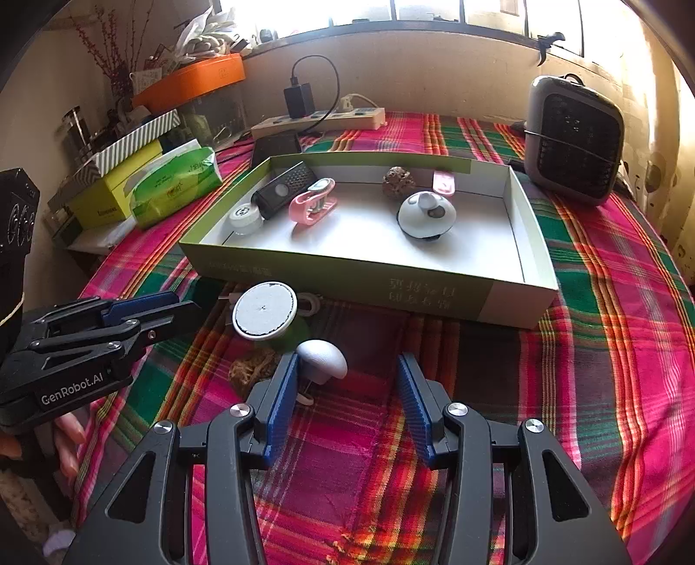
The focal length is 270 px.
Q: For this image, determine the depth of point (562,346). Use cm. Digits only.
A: 12
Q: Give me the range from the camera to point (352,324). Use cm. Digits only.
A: 15
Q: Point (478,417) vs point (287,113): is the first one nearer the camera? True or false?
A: true
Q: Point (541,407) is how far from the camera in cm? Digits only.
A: 10
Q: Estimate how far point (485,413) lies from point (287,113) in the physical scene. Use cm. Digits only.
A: 68
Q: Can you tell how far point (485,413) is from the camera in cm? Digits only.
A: 11
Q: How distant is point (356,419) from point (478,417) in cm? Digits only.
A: 6
